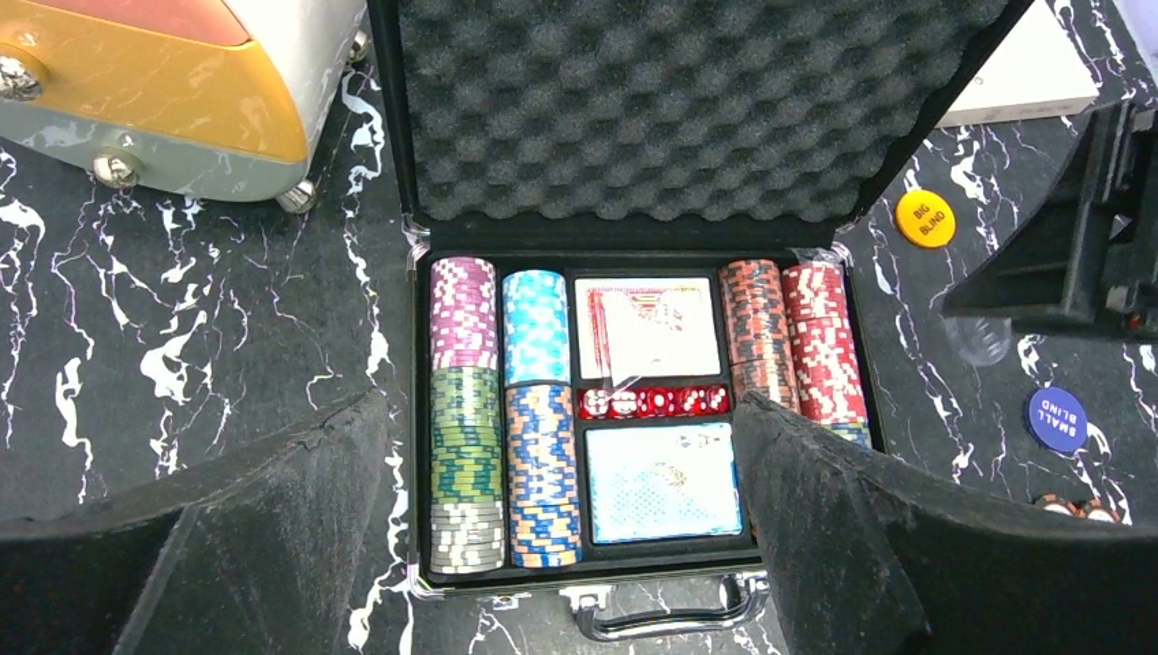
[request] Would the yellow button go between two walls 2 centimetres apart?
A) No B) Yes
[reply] A)
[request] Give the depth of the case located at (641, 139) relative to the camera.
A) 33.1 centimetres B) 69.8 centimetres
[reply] A)
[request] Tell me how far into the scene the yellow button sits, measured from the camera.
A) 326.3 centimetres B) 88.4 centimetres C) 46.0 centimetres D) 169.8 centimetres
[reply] C)
